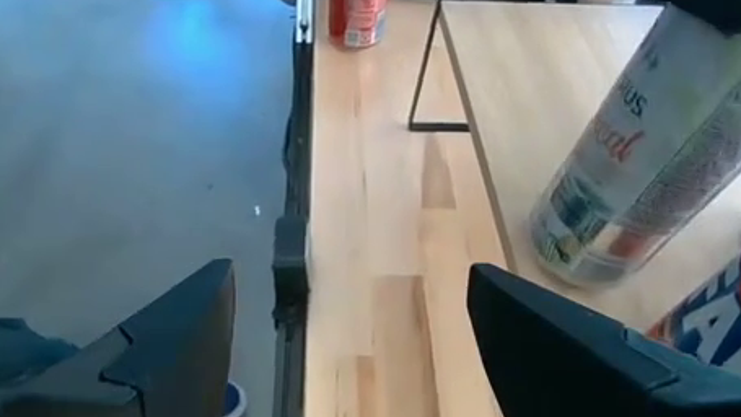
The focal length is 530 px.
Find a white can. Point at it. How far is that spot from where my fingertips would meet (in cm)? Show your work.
Where the fingertips would meet: at (367, 280), depth ≈ 10.9 cm
White can: at (714, 90), depth ≈ 17.6 cm
Forward = object depth - fingertip depth = 17.6 - 10.9 = 6.7 cm
Right of the fingertips ≈ 12.3 cm
Down from the fingertips ≈ -5.2 cm
Total distance = sqrt(forward^2 + right^2 + down^2) = sqrt(6.7^2 + 12.3^2 + (-5.2)^2) = 14.9 cm
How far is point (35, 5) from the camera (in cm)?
221.4
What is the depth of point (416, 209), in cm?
48.3
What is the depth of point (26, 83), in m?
1.89
